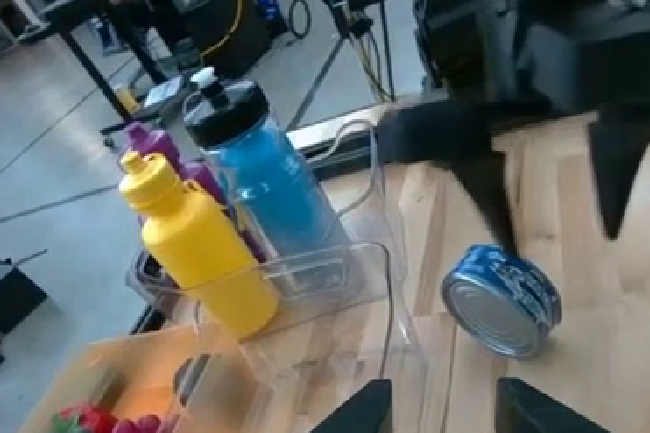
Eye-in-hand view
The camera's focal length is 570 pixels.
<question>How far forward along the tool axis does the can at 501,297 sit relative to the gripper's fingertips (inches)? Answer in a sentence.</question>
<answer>Along where the gripper points, the separation between its tips and the can at 501,297 is 10.0 inches.</answer>
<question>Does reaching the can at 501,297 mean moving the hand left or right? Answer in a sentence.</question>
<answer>To center on the can at 501,297, the arm must translate right.</answer>
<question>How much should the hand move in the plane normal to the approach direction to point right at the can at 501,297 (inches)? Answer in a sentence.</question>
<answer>To center the can at 501,297 on the tool axis, the gripper moves 2.3 inches right and 2.8 inches down.</answer>
